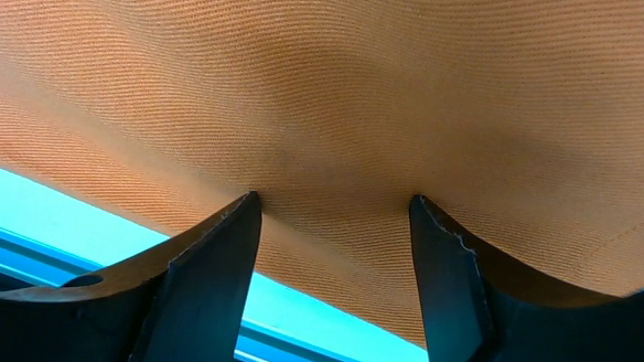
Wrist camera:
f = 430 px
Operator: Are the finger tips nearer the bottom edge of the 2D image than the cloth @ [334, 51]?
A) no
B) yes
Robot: B
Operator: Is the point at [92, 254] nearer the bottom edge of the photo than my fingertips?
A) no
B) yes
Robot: B
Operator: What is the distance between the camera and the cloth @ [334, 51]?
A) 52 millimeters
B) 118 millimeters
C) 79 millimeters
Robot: B
